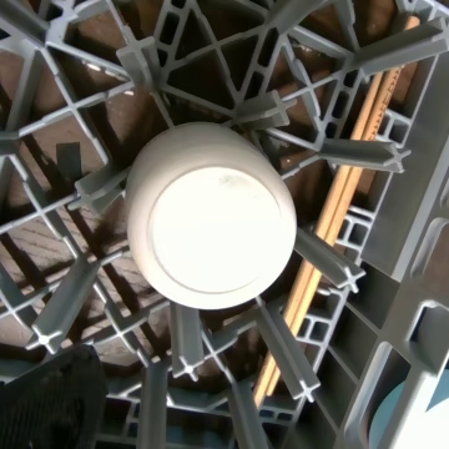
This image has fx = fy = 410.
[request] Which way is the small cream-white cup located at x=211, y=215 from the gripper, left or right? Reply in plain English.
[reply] The small cream-white cup located at x=211, y=215 lies to the gripper's left.
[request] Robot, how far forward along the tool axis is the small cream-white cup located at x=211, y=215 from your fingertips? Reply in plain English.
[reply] The forward distance from the fingertips along the gripper's pointing direction to the small cream-white cup located at x=211, y=215 is 1.9 inches.
